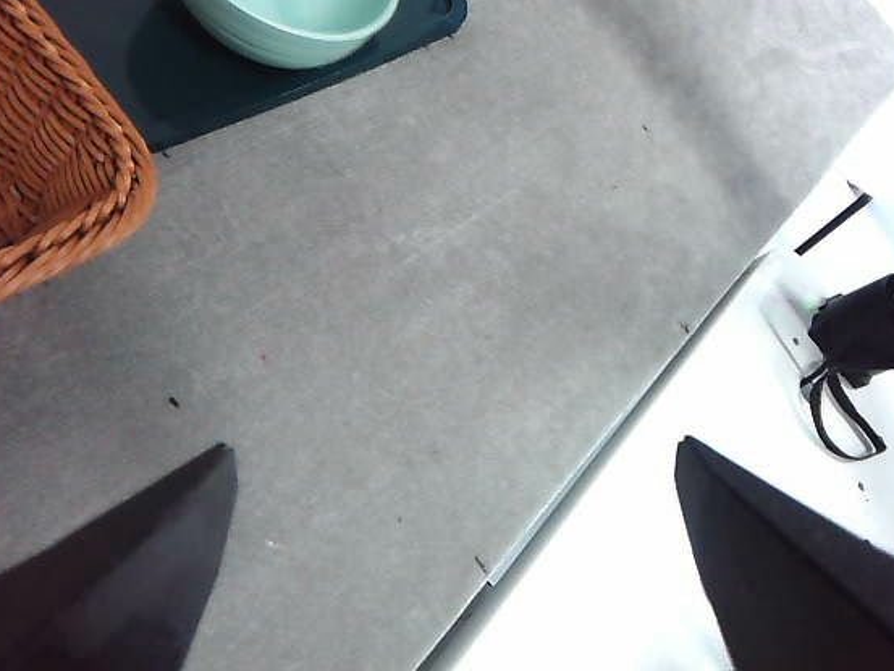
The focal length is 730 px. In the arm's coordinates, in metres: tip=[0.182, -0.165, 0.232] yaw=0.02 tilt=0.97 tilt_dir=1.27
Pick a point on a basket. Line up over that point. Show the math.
Basket: at (42, 168)
Where the gripper would land: (234, 616)
Gap right in the image ≈ -0.107 m
Gap up in the image ≈ 0.154 m
Image right, in the arm's axes = (cos(yaw), sin(yaw)) = (cos(0.02), sin(0.02)) = (1.000, 0.020)
Image up, in the arm's axes = (-sin(yaw), cos(yaw)) = (-0.020, 1.000)
Move = gap right × image right + gap up × image up = -0.107 × (1.000, 0.020) + 0.154 × (-0.020, 1.000) = (-0.110, 0.152) m
Target = tip + move = (0.182, -0.165) + (-0.110, 0.152) = (0.072, -0.013) m
Length of the move = √((-0.110)² + 0.152²) = 0.188 m
Lined up already (within 0.02 m)? 0.188 ≥ 0.02, so no
